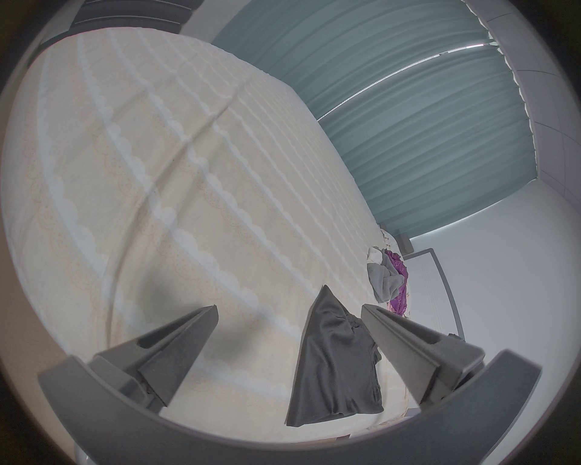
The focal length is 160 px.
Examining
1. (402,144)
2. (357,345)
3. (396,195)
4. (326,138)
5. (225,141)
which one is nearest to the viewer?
(225,141)

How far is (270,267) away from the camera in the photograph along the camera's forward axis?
0.199m

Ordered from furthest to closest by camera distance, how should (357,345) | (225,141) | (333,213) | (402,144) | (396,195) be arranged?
(396,195), (402,144), (333,213), (357,345), (225,141)

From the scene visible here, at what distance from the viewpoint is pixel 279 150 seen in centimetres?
33.6

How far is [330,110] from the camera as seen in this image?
1.186 m

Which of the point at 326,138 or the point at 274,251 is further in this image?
the point at 326,138

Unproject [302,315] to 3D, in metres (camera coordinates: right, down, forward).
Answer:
(0.017, 0.117, 0.207)

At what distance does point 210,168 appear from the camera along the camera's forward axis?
0.175 metres

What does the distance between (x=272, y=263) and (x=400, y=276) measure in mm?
586

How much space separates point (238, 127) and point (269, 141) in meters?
0.088

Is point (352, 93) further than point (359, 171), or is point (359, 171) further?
point (359, 171)

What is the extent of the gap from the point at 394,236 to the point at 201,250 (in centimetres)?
208.1

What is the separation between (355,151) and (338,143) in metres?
0.173

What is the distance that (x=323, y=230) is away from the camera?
14.20 inches

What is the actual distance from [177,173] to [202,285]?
0.384 ft

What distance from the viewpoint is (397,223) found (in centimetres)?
163.1

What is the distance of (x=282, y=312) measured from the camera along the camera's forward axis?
18.3cm

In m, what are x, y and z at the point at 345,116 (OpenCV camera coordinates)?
(0.501, -1.061, 1.185)

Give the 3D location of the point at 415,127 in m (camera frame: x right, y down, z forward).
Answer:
(1.130, -0.949, 1.007)

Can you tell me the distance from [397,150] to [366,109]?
465mm

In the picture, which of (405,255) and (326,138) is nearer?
(326,138)

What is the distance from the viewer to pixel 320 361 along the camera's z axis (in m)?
0.179

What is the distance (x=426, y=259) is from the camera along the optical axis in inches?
49.51
